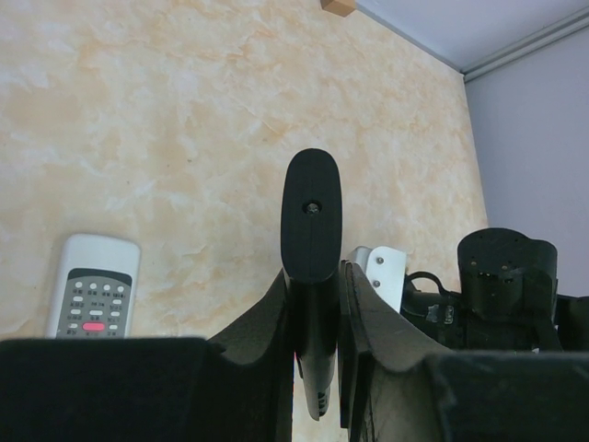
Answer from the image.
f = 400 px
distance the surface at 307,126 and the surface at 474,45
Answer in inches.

Somewhere around 20.8 inches.

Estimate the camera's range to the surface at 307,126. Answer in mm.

About 511 millimeters.

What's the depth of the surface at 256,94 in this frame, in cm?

I'd estimate 46.7 centimeters.

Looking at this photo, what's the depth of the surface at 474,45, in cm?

It's about 80.6 centimeters away.

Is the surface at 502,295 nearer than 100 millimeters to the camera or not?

Nope.

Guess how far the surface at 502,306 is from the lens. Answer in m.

The depth is 0.295 meters.

